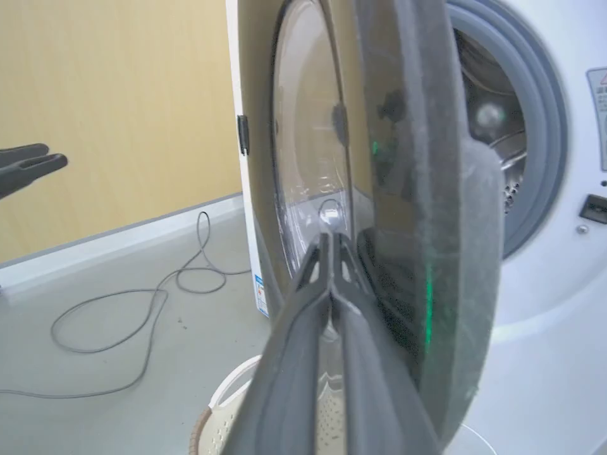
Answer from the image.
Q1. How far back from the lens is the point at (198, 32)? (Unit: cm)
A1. Maybe 99.3 centimetres.

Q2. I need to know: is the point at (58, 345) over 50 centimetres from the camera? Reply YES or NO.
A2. YES

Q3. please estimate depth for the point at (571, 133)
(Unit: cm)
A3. Roughly 24.3 centimetres from the viewpoint.

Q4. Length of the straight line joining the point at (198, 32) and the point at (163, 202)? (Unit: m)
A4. Somewhere around 0.572 metres.

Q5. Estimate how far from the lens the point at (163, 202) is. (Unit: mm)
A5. Its depth is about 1133 millimetres.

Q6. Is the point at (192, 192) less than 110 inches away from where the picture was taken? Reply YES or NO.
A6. YES

